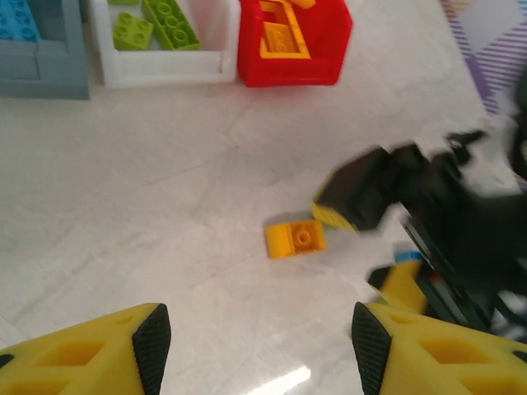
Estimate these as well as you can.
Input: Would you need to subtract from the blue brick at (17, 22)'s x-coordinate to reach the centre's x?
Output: no
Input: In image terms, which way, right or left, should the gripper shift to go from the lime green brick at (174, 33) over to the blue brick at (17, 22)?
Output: left
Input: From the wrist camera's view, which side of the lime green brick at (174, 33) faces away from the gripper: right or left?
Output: left
